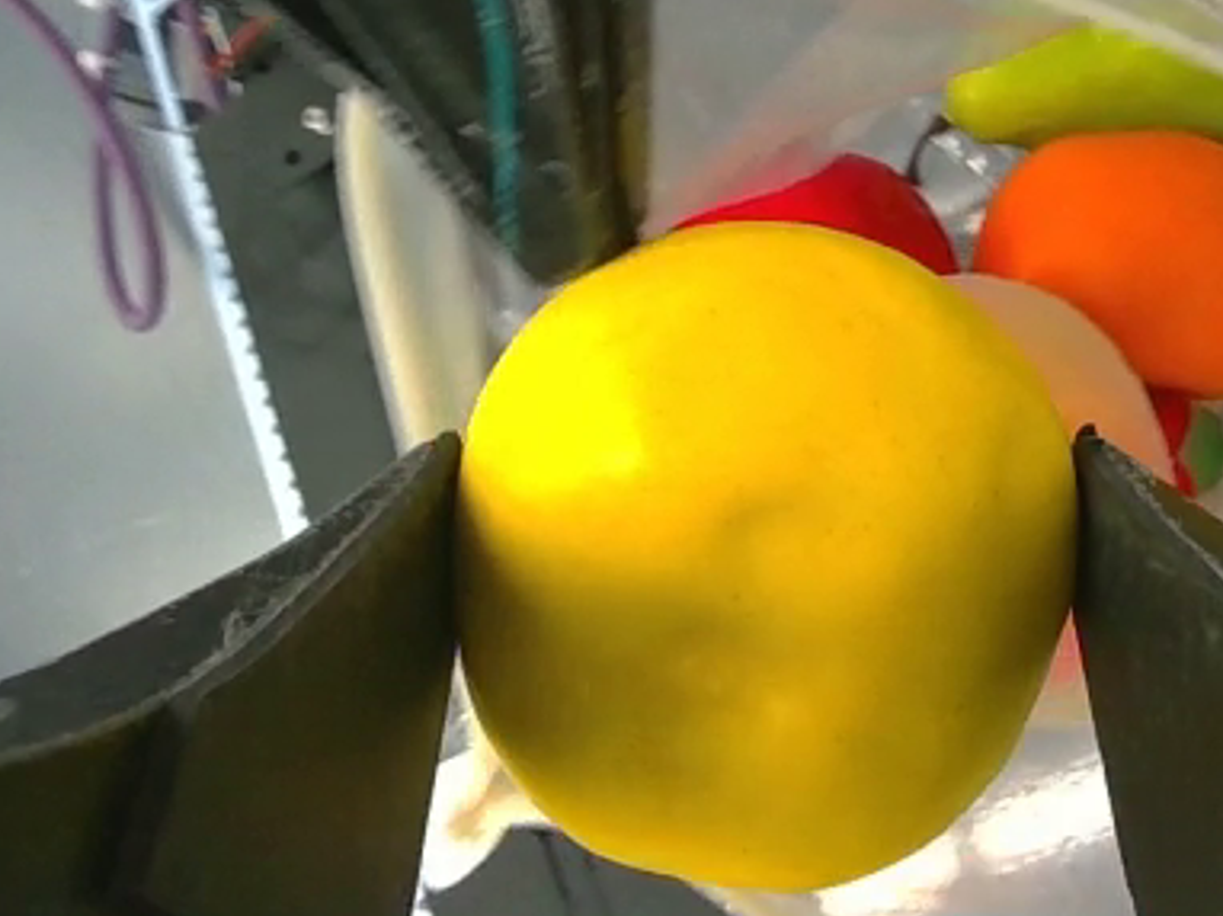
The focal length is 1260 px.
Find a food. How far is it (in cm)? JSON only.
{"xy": [769, 498], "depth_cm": 12.0}
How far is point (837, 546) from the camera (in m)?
0.120
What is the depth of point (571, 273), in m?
0.144
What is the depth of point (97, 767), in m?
0.066
